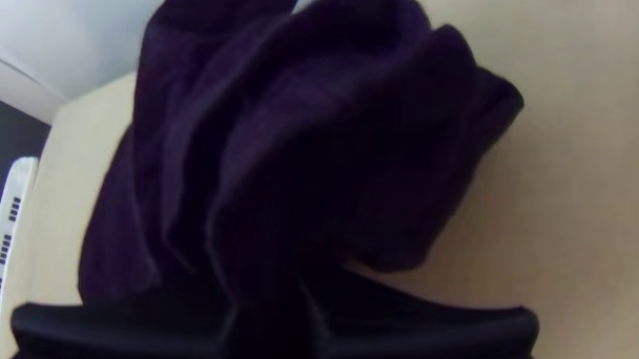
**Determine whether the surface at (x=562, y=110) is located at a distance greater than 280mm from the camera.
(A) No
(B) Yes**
A

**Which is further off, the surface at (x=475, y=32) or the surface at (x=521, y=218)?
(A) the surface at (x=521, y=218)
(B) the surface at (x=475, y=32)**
B

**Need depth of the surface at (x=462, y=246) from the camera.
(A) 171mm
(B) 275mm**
A

